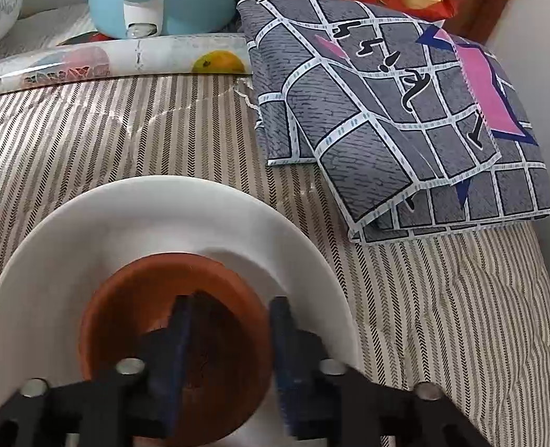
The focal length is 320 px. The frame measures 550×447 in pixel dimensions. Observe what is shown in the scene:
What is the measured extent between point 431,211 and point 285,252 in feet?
0.460

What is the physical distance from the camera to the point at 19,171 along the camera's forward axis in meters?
0.159

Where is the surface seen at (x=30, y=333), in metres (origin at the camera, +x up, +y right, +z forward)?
(-0.039, -0.083, 0.083)

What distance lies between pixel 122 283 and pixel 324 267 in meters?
0.072

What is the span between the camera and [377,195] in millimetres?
141

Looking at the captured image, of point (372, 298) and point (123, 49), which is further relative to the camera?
point (123, 49)

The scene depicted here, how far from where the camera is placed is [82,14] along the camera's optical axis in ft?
0.858

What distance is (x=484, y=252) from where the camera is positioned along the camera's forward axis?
209 millimetres

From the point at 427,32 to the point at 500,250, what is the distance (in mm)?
179

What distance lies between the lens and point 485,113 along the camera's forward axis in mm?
214

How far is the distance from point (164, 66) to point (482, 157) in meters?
0.250

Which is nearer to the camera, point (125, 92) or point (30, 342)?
point (30, 342)

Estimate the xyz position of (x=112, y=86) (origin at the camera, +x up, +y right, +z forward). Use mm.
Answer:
(107, -122, 209)

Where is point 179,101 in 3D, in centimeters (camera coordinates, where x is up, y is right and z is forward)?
(8.8, -6.6, 21.2)

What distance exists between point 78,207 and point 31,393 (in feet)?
0.218

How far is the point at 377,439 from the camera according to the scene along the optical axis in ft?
0.166

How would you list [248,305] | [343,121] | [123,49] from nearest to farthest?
[248,305]
[343,121]
[123,49]

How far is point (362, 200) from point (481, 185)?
0.482 feet

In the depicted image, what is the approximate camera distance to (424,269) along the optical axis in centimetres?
18.8

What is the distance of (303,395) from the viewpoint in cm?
6.6

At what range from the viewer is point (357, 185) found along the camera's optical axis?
0.146 m

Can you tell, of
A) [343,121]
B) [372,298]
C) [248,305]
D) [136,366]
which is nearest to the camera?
[136,366]

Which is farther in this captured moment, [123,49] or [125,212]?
[123,49]
